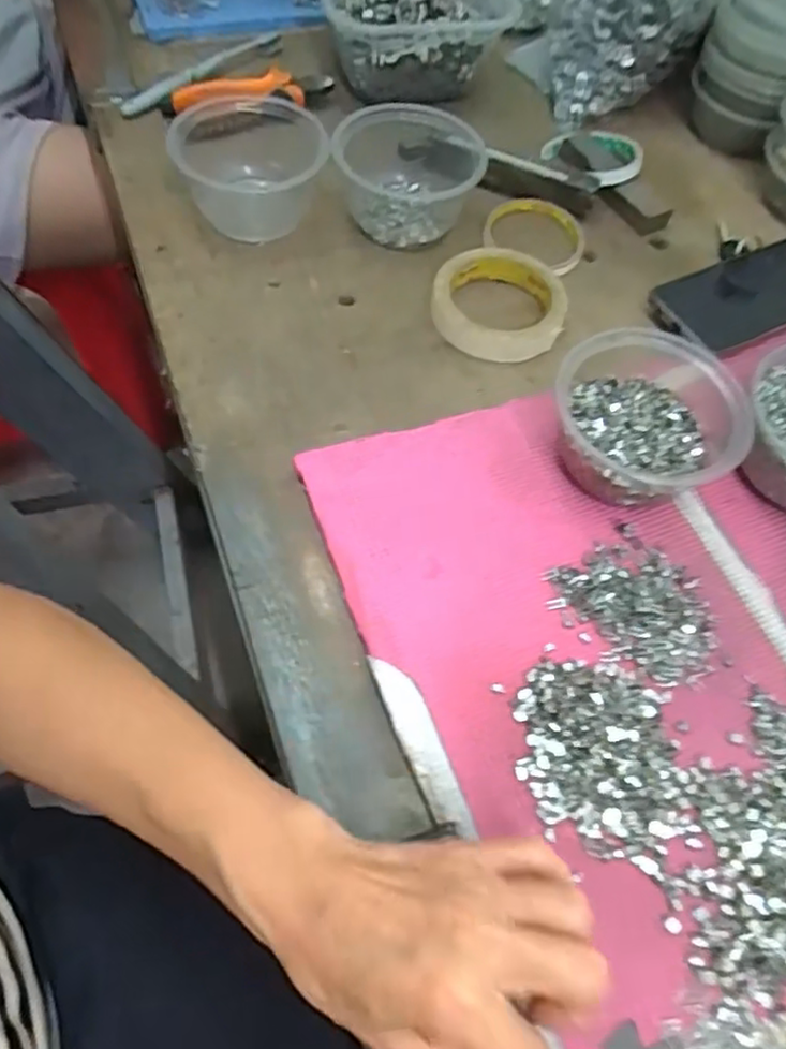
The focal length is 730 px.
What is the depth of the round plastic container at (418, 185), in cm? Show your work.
Opposite edges: (331, 156), (487, 157)
True span ≈ 12.4 cm
Apparent span = √((487 − 331)² + (157 − 156)²) = 156 px
Depth = focal length × true span / apparent span = 730 × 12.4 / 156 = 58.0 cm
